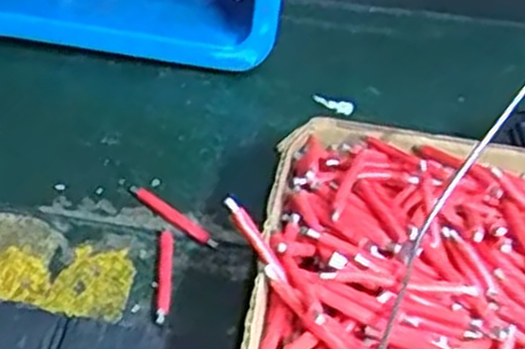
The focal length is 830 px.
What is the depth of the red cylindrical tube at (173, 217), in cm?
40.3
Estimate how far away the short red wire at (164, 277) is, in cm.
37.0
